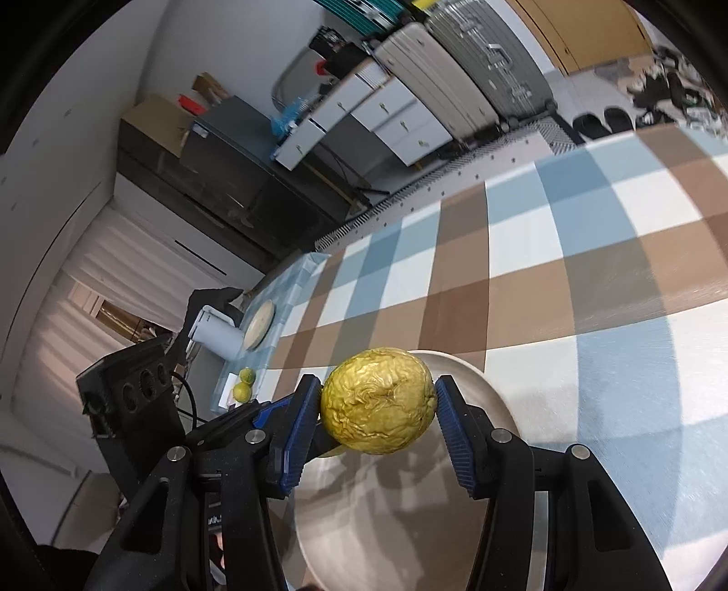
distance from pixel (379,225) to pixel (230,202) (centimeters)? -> 147.1 cm.
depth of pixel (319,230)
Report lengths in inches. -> 84.6 in.
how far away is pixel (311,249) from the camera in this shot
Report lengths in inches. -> 91.1 in.
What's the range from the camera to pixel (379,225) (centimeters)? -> 159.2 cm.
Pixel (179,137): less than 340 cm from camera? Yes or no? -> Yes.
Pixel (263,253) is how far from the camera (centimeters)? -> 265.3 cm.
